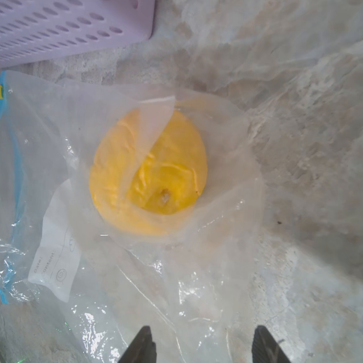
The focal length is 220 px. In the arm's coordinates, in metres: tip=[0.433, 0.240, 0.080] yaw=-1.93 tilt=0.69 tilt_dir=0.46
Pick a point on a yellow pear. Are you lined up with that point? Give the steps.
Yellow pear: at (148, 171)
Where the gripper would land if it went straight down: (251, 289)
Error right in the image ≈ -0.051 m
Error up in the image ≈ 0.071 m
Image right, in the arm's axes = (cos(yaw), sin(yaw)) = (cos(-1.93), sin(-1.93)) = (-0.352, -0.936)
Image up, in the arm's axes = (-sin(yaw), cos(yaw)) = (0.936, -0.352)
Move = error right · image right + error up · image up = -0.051 · (-0.352, -0.936) + 0.071 · (0.936, -0.352) = (0.084, 0.023) m
Target = tip + move = (0.433, 0.240) + (0.084, 0.023) = (0.517, 0.263) m
Length of the move = √(0.084² + 0.023²) = 0.087 m
Lined up (within 0.02 m)? 0.087 ≥ 0.02, so no
